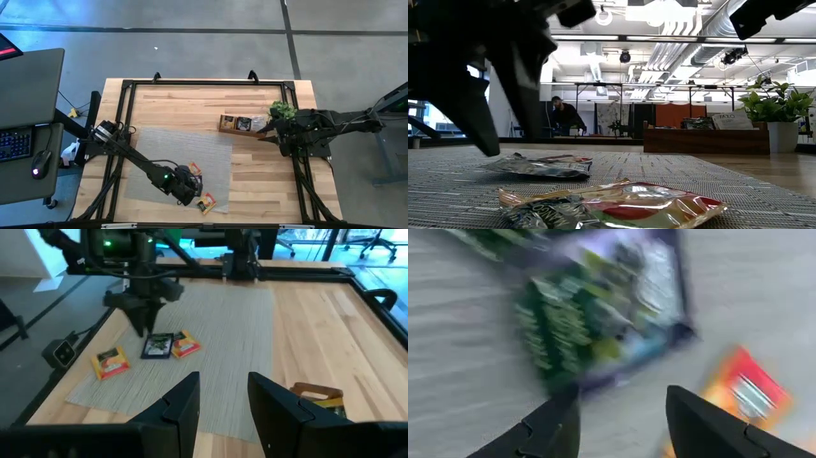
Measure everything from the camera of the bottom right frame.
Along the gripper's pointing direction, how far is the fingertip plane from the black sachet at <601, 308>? About 0.026m
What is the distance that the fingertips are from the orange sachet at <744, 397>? About 0.103m
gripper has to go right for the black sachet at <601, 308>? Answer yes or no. No
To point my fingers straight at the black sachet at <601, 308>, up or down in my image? Up
